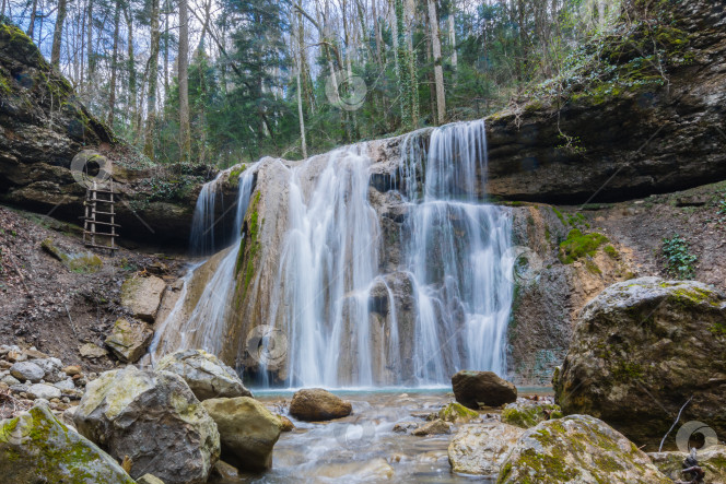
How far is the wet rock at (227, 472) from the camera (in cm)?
376.0
